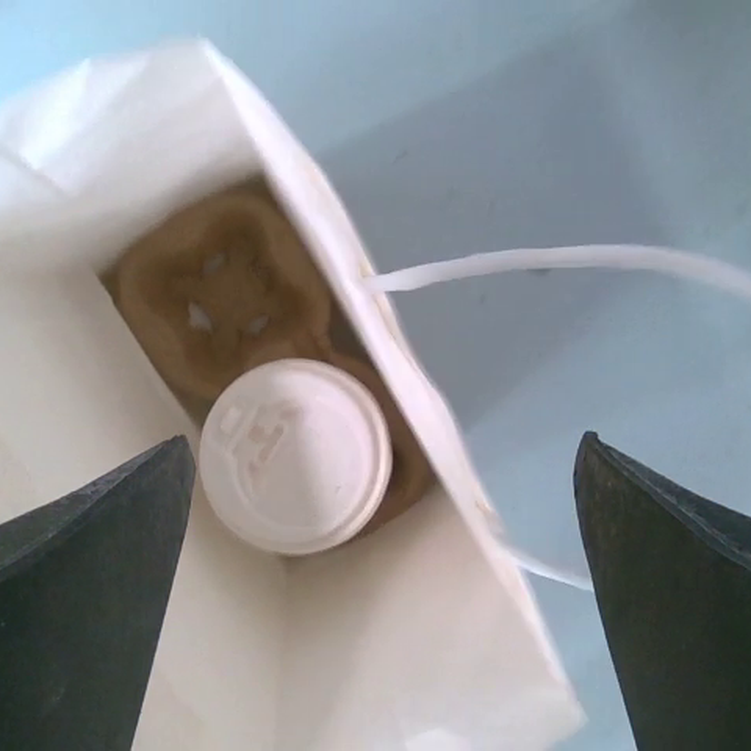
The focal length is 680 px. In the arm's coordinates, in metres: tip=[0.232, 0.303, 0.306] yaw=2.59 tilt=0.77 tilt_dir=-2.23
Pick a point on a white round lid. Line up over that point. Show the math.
White round lid: at (293, 441)
Where the gripper would land: (345, 367)
Gap right in the image ≈ -0.025 m
Gap up in the image ≈ -0.033 m
Image right, in the arm's axes = (cos(yaw), sin(yaw)) = (cos(2.59), sin(2.59)) = (-0.852, 0.524)
Image up, in the arm's axes = (-sin(yaw), cos(yaw)) = (-0.524, -0.852)
Move = gap right × image right + gap up × image up = -0.025 × (-0.852, 0.524) + (-0.033) × (-0.524, -0.852) = (0.039, 0.015) m
Target = tip + move = (0.232, 0.303) + (0.039, 0.015) = (0.271, 0.318) m
Length of the move = √(0.039² + 0.015²) = 0.042 m
Lined up before moving (within 0.02 m)? 0.042 ≥ 0.02, so no
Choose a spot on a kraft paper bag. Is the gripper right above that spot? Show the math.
Kraft paper bag: at (366, 645)
Where the gripper would land: (345, 367)
Gap right in the image ≈ 0.005 m
Gap up in the image ≈ -0.112 m
Image right, in the arm's axes = (cos(yaw), sin(yaw)) = (cos(2.59), sin(2.59)) = (-0.852, 0.524)
Image up, in the arm's axes = (-sin(yaw), cos(yaw)) = (-0.524, -0.852)
Move = gap right × image right + gap up × image up = 0.005 × (-0.852, 0.524) + (-0.112) × (-0.524, -0.852) = (0.054, 0.098) m
Target = tip + move = (0.232, 0.303) + (0.054, 0.098) = (0.286, 0.401) m
Length of the move = √(0.054² + 0.098²) = 0.112 m
Lined up (within 0.02 m)? 0.112 ≥ 0.02, so no
